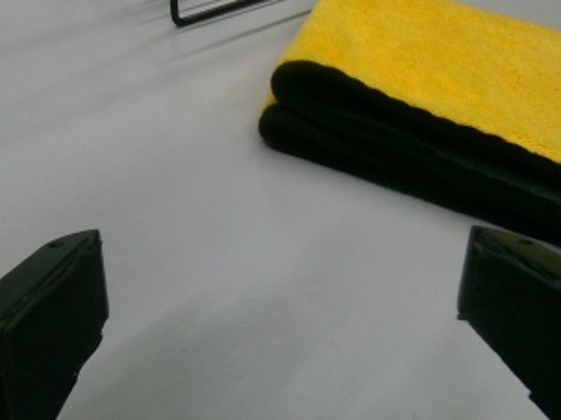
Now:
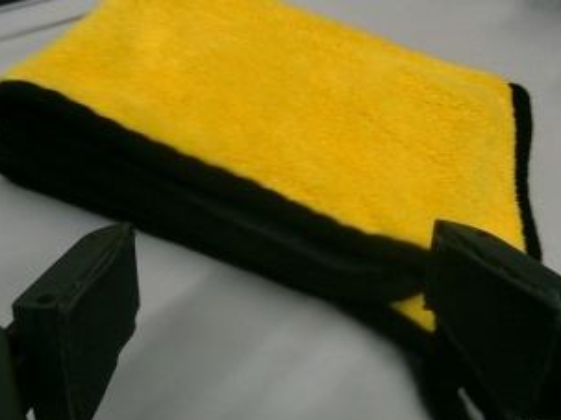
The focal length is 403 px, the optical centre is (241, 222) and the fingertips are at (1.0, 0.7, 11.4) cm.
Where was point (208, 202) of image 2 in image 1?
[460, 155]
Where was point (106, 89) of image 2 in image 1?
[351, 69]
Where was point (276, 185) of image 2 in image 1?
[517, 140]
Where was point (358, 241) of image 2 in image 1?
out of view
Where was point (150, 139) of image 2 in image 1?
[409, 105]
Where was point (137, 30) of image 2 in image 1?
[347, 27]
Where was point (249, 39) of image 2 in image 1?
[435, 32]
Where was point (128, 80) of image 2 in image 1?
[358, 64]
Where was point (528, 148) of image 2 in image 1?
out of view
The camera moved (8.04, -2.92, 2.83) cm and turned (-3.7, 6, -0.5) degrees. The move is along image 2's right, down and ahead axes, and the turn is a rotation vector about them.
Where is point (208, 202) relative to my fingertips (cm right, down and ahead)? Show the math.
Same point in image 1: (460, 155)
Lens distortion: small
Corrected for the turn = (460, 155) rotated by (3.7, -6, 0.5) degrees = (411, 134)
Shift in x = 411 - 208 = 203 px
Pixels from centre = 411 - 241 = 170 px
Depth = (focal length * move right - pixels from centre * move ahead) / shift = (403 * 8.04 - 170 * 2.83) / 203 = (3240.12 - 481.1) / 203 = 2759.02 / 203 = 13.6 cm
Right of the camera = (x - centre x) * depth / focal length = (208 - 241) * 13.6 / 403 = -1.1 cm
Down from the camera = (y - centre y) * depth / focal length = (202 - 222) * 13.6 / 403 = -0.7 cm
From the fingertips = (right, down, depth) - fingertips = (-1.1, -0.7, 13.6) - (1.0, 0.7, 11.4) = (-2.1, -1.4, 2.2) cm
Would closing now pinch that exact spot? no
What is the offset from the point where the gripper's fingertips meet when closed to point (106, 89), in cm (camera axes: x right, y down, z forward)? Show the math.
Same point in image 1: (351, 69)
Lens distortion: small
Corrected for the turn = (351, 69) rotated by (3.7, -6, 0.5) degrees = (310, 43)
Shift in x = 310 - 106 = 204 px
Pixels from centre = 310 - 241 = 69 px
Depth = (focal length * move right - pixels from centre * move ahead) / shift = (403 * 8.04 - 69 * 2.83) / 204 = (3240.12 - 195.27) / 204 = 3044.85 / 204 = 14.9 cm
Right of the camera = (x - centre x) * depth / focal length = (106 - 241) * 14.9 / 403 = -5.0 cm
Down from the camera = (y - centre y) * depth / focal length = (89 - 222) * 14.9 / 403 = -4.9 cm
From the fingertips = (right, down, depth) - fingertips = (-5.0, -4.9, 14.9) - (1.0, 0.7, 11.4) = (-6.0, -5.6, 3.5) cm
Would closing now pinch that exact spot? no
